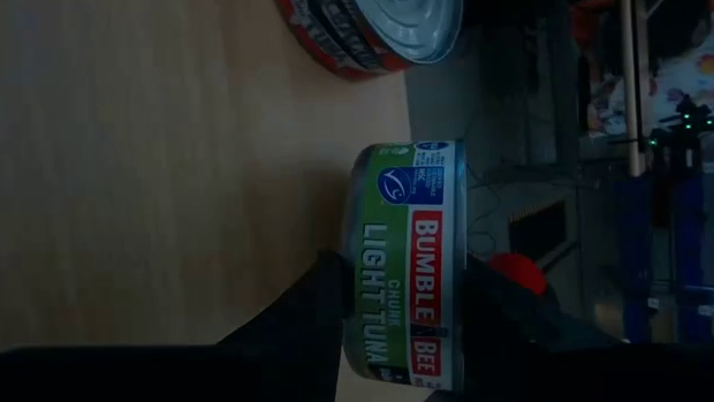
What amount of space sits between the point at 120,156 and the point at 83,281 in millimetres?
33

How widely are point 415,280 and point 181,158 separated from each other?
0.076 metres

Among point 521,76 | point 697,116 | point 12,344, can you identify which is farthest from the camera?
point 521,76

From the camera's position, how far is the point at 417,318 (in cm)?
9.1

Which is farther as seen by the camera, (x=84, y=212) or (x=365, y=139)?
(x=365, y=139)

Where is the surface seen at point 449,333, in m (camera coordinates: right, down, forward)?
(0.022, 0.032, 0.090)

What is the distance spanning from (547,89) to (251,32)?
10.056 ft

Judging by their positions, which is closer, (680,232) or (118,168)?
(118,168)

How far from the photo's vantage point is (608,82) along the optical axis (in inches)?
109.35

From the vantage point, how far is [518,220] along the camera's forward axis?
2.824 m

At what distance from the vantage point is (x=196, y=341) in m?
0.114

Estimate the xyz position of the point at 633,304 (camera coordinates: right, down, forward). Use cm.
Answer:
(202.4, 75.8, 270.9)

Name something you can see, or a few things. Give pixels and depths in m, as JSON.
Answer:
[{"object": "red can", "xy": [365, 29], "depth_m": 0.128}, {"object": "green-labelled tuna can", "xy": [405, 264], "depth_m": 0.092}, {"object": "label wall", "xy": [428, 282], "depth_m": 0.090}]

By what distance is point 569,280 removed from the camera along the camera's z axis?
3181 mm

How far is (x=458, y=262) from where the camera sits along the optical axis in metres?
0.090

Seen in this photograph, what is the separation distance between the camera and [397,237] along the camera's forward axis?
9.3 centimetres

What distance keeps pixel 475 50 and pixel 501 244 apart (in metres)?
1.318

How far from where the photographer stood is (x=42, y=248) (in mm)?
87
